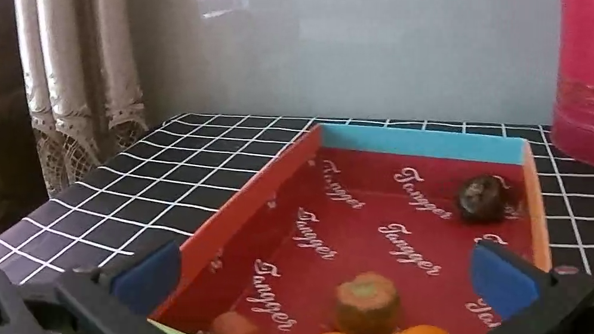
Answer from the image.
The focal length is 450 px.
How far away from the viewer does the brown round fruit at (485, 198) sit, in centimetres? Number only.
30
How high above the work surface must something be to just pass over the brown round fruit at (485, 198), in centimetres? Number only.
3
